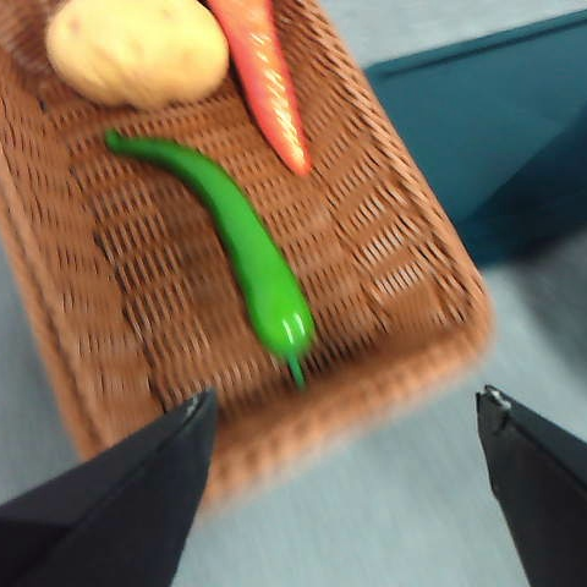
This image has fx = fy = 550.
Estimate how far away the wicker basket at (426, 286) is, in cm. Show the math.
Physical size ≈ 19.8 cm
Edges: (16, 275), (402, 142)
Size in the image = √((402 - 16)² + (275 - 142)²) = 408 px
Distance from the camera = focal length · physical size / size in the image = 550 · 19.8 / 408 = 26.7 cm
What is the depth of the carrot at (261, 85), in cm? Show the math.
Physical size ≈ 2.8 cm
Edges: (244, 92), (290, 74)
Size in the image = √((290 - 244)² + (92 - 74)²) = 49 px
Distance from the camera = focal length · physical size / size in the image = 550 · 2.8 / 49 = 31.4 cm
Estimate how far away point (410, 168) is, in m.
0.300
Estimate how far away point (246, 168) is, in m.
0.335
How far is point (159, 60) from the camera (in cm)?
29.3
